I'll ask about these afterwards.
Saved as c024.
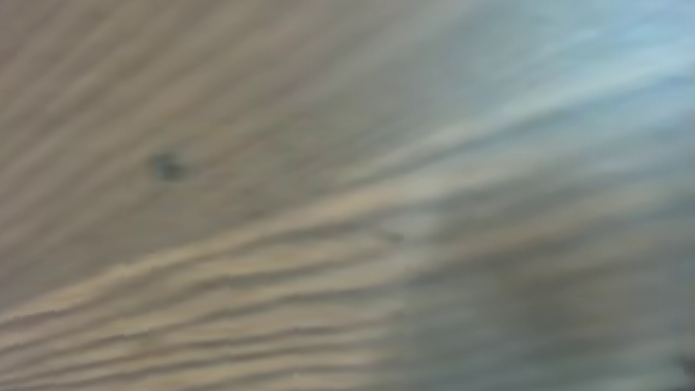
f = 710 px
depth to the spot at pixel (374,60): 17.6 cm
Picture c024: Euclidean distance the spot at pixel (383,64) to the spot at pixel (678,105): 6.9 cm
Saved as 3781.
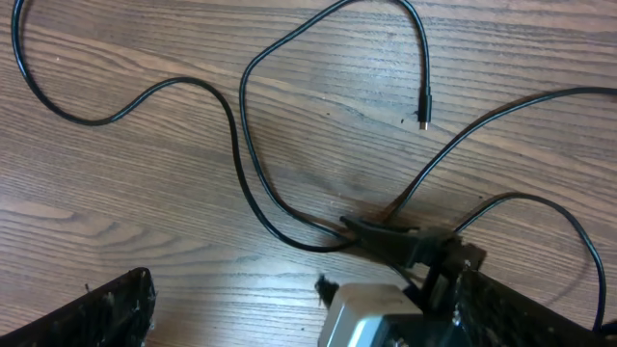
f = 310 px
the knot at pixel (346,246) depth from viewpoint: 29.9 cm
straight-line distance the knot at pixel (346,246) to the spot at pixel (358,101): 13.5 cm
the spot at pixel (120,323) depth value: 7.9 cm
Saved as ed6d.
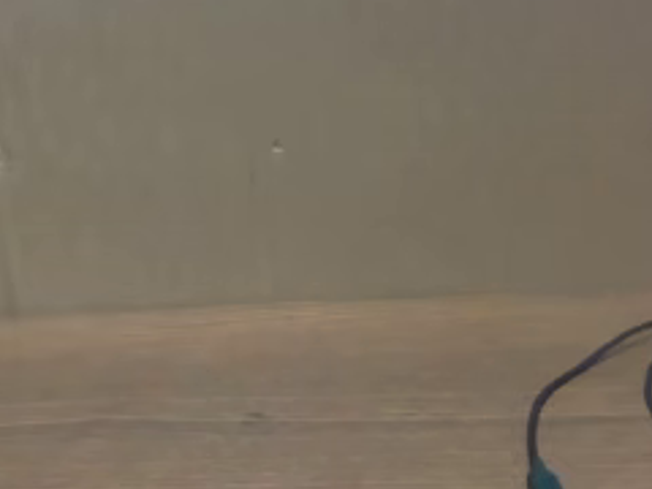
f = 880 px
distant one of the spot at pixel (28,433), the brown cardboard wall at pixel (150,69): the brown cardboard wall at pixel (150,69)
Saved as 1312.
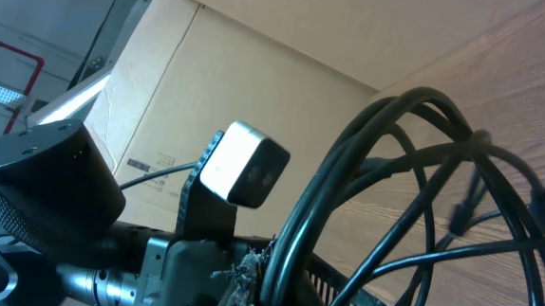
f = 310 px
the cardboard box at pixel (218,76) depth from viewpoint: 101.8 cm
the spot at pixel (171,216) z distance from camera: 96.6 cm
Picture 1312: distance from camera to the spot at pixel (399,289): 54.5 cm
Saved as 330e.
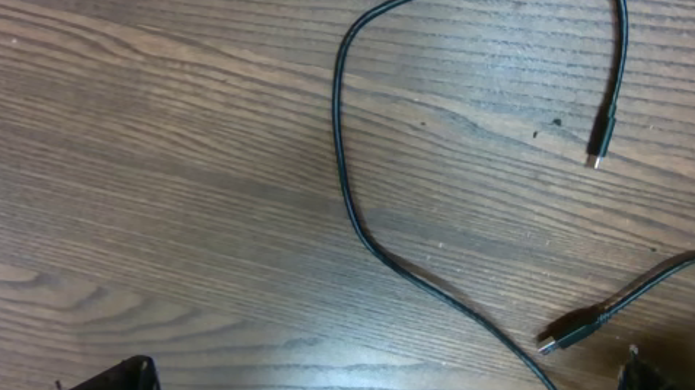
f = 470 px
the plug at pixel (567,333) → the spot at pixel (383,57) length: 20.2 cm
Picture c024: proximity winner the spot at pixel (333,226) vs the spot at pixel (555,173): the spot at pixel (555,173)
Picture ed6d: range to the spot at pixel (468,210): 63.2 cm
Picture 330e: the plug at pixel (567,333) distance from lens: 28.1 cm
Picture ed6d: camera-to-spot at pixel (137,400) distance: 51.0 cm
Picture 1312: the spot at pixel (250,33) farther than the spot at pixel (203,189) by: 85.5 cm
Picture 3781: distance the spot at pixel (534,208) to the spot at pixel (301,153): 22.3 cm
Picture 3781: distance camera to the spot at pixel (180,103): 27.5 cm
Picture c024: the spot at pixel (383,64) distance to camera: 17.5 cm
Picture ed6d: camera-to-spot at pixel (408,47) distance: 59.5 cm
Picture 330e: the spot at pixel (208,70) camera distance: 28.5 cm
